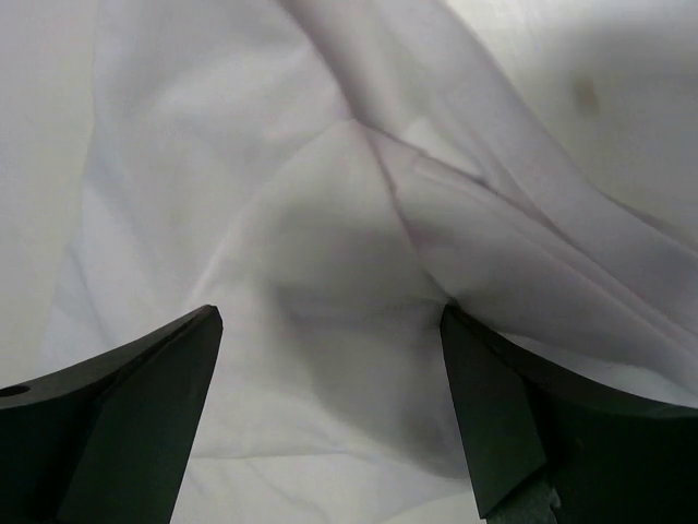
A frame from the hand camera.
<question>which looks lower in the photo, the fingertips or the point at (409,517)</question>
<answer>The point at (409,517).</answer>
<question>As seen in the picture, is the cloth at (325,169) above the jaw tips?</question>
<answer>Yes.</answer>
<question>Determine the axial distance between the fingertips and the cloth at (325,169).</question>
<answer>Around 35 millimetres.</answer>
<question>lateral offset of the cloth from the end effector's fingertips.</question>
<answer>2 millimetres left.</answer>
